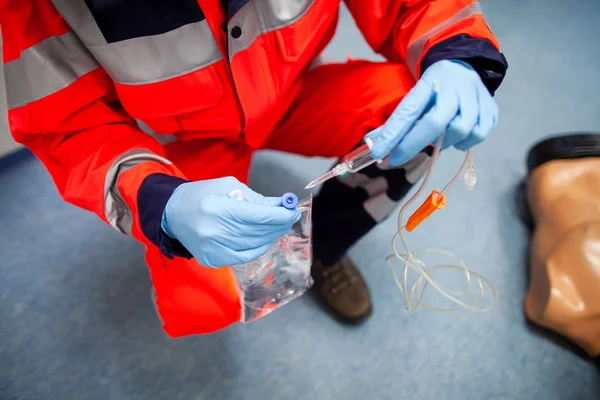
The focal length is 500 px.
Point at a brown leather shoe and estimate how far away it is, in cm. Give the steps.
Location: (342, 290)
Edges: (316, 260), (364, 319)
Size in the image = √((364 - 316)² + (319 - 260)²) = 76 px
Real size ≈ 14.2 cm
Distance from the camera = focal length · real size / size in the image = 500 · 14.2 / 76 = 93.4 cm
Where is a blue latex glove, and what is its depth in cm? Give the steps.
Location: (225, 221)
Edges: (163, 215), (290, 227)
Size in the image = √((290 - 163)² + (227 - 215)²) = 128 px
Real size ≈ 15.1 cm
Distance from the camera = focal length · real size / size in the image = 500 · 15.1 / 128 = 59.0 cm
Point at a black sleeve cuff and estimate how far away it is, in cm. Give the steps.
Location: (472, 56)
Edges: (432, 47), (507, 68)
Size in the image = √((507 - 432)² + (68 - 47)²) = 78 px
Real size ≈ 10.2 cm
Distance from the camera = focal length · real size / size in the image = 500 · 10.2 / 78 = 65.4 cm
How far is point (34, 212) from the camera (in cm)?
104.2
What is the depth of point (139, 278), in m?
0.969
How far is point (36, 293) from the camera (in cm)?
94.4
